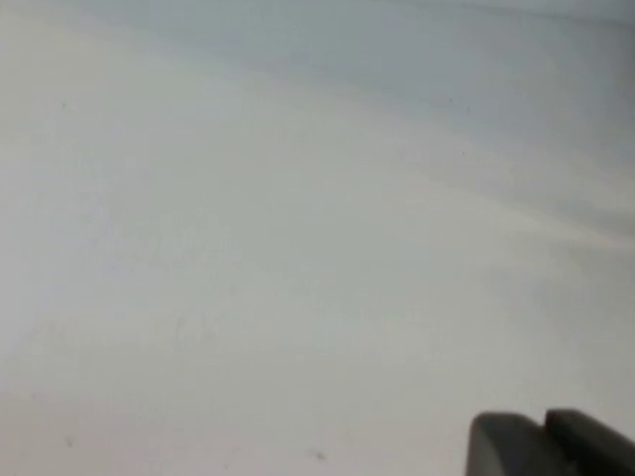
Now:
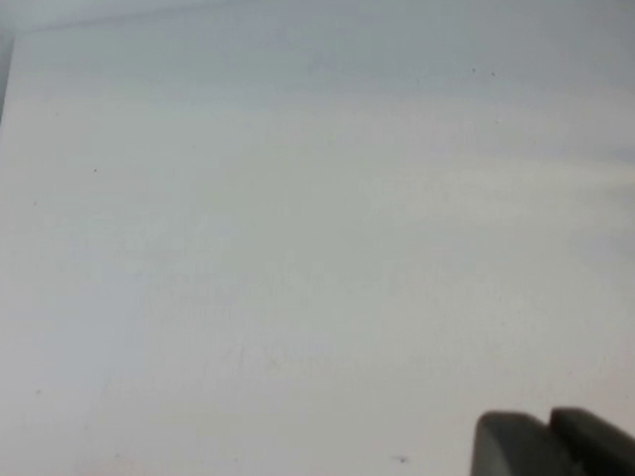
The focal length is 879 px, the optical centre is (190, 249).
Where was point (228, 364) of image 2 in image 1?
[163, 327]
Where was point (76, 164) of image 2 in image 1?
[44, 96]
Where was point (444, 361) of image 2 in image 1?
[375, 370]
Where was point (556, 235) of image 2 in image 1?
[502, 276]
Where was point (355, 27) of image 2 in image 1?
[346, 34]
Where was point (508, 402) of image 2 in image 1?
[430, 422]
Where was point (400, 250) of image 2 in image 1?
[352, 256]
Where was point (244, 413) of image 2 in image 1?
[171, 379]
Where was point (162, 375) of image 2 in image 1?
[94, 324]
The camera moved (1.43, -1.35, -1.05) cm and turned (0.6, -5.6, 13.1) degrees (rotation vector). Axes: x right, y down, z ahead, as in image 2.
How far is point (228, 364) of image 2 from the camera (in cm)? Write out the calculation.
Same point in image 1: (163, 327)
Lens distortion: small
With the camera's turn undone = (163, 327) rotated by (-0.6, 5.6, -13.1) degrees = (268, 331)
Parallax in x = 268 - 228 = 40 px
Pixels from centre = 268 - 190 = 78 px
Depth = (focal length * move right - pixels from centre * move ahead) / parallax = (879 * 1.43 - 78 * (-1.05)) / 40 = (1256.97 - (-81.9)) / 40 = 1338.87 / 40 = 33.5 cm
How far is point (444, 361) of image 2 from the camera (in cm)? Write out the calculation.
Same point in image 1: (375, 370)
Lens distortion: small
With the camera's turn undone = (375, 370) rotated by (-0.6, 5.6, -13.1) degrees = (491, 326)
Parallax in x = 491 - 444 = 47 px
Pixels from centre = 491 - 190 = 301 px
Depth = (focal length * move right - pixels from centre * move ahead) / parallax = (879 * 1.43 - 301 * (-1.05)) / 47 = (1256.97 - (-316.05)) / 47 = 1573.02 / 47 = 33.5 cm
